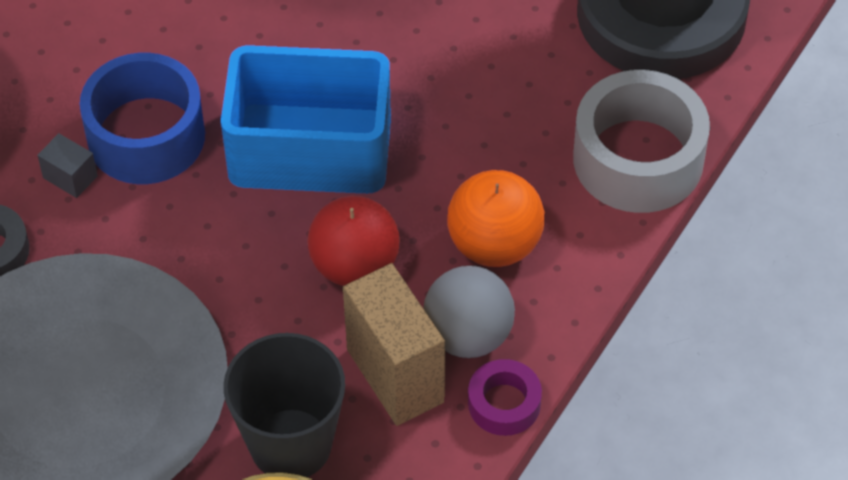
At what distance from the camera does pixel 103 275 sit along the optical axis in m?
1.679

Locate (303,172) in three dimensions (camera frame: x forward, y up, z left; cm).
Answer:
(172.1, 5.2, 9.2)

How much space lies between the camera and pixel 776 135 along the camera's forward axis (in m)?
2.866

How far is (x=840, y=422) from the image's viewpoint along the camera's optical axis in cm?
263.1

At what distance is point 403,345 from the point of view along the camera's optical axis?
1560 millimetres

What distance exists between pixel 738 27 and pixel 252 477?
0.548 m

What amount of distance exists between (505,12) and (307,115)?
0.192 m

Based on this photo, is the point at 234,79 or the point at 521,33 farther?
the point at 521,33

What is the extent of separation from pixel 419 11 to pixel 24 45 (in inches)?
12.68

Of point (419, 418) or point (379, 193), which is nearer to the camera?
point (419, 418)

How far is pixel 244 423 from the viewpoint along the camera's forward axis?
1528 mm

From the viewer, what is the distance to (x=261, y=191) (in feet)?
5.710

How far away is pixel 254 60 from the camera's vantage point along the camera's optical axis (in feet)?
5.700

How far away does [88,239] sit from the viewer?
5.630ft

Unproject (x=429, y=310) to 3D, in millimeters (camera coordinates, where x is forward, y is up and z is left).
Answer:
(1622, -51, -4)

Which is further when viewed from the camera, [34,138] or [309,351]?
[34,138]

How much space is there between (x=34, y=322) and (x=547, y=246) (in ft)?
1.278
